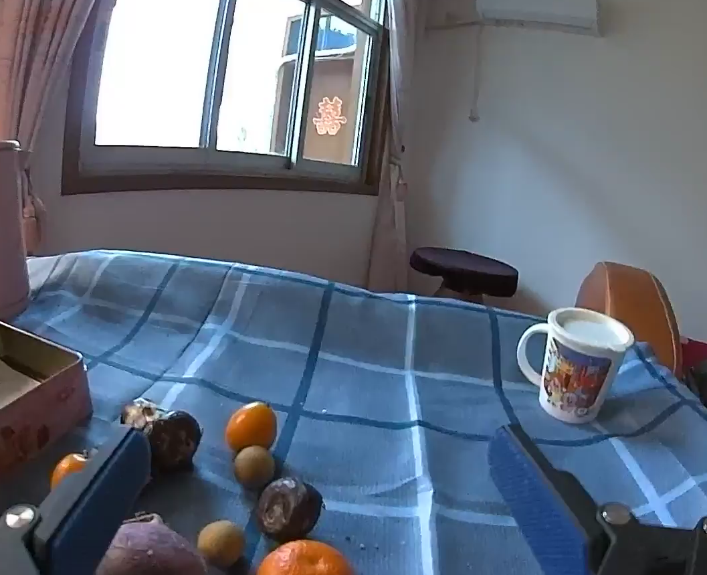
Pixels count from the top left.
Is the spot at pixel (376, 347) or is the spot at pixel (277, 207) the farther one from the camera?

the spot at pixel (277, 207)

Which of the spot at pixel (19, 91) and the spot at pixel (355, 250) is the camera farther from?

the spot at pixel (355, 250)

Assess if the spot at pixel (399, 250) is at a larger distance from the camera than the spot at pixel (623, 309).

yes

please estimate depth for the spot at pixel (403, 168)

8.4 feet

